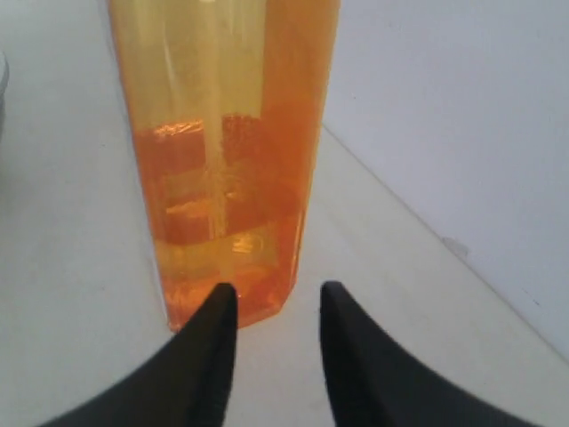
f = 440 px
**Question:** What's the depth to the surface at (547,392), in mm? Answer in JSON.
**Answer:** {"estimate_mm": 230}

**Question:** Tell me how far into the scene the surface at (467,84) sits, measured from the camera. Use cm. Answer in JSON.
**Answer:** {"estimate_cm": 25.3}

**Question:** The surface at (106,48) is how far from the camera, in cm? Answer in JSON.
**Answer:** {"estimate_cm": 48.5}

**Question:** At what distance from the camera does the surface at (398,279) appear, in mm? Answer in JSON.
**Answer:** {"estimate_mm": 279}

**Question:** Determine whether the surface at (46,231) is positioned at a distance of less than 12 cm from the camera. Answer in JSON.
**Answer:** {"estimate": false}

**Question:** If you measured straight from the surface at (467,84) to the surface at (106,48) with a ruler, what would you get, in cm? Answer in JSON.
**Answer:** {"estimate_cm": 39.1}

